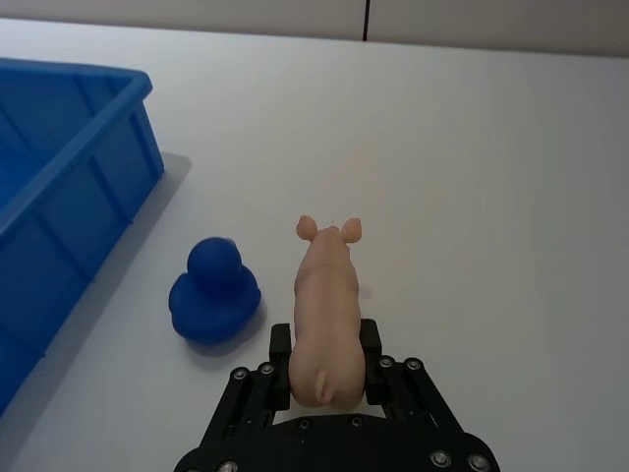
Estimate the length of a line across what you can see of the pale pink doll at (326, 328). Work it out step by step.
Actual size ≈ 7.5 cm
Edge pixels: (326, 228), (326, 406)
Apparent size = 406 − 228 = 178 px
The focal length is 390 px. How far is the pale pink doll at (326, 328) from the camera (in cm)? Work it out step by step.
Depth = focal length × actual size / apparent size = 390 × 7.5 / 178 = 16.4 cm
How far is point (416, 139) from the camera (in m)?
0.318
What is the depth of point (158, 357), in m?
0.192
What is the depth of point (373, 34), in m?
0.446
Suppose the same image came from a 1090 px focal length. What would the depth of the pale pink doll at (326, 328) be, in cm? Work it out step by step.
Depth = focal length × actual size / apparent size = 1090 × 7.5 / 178 = 45.9 cm
